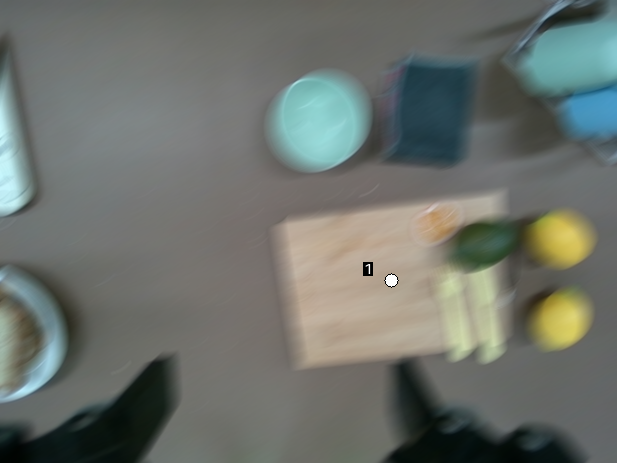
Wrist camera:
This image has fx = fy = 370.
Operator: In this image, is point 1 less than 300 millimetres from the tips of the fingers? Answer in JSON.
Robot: {"value": false}
